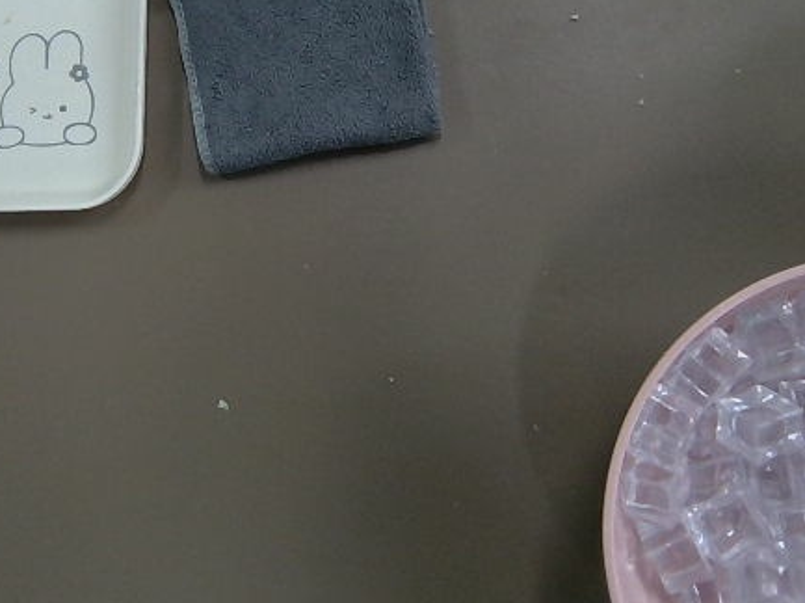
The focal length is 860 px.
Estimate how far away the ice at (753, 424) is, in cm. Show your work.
Real size ≈ 3.2 cm
Edges: (718, 438), (796, 407)
Apparent size = √((796 − 718)² + (438 − 407)²) = 84 px
Depth = focal length × real size / apparent size = 860 × 3.2 / 84 = 32.8 cm
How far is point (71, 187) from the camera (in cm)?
45.0
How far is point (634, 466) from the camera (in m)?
0.34
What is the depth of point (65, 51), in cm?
46.3
